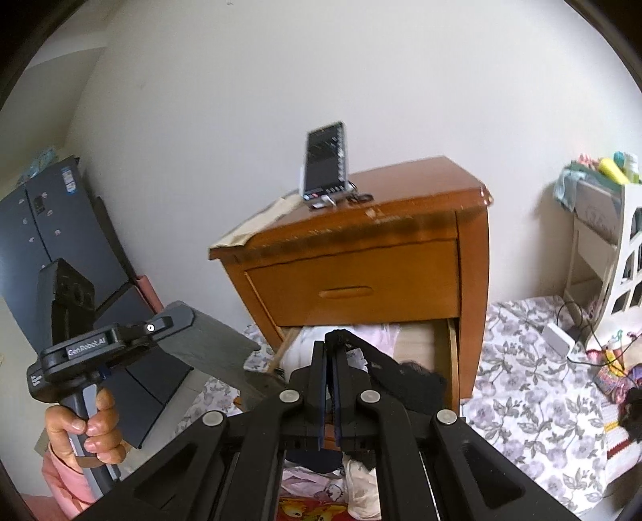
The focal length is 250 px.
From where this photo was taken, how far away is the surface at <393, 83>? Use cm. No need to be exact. 46 centimeters
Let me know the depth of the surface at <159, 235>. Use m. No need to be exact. 1.09 meters
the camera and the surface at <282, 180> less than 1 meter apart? yes
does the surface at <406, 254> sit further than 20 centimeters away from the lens yes
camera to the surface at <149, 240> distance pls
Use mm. 1146 millimeters
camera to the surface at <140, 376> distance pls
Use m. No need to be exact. 1.18 meters
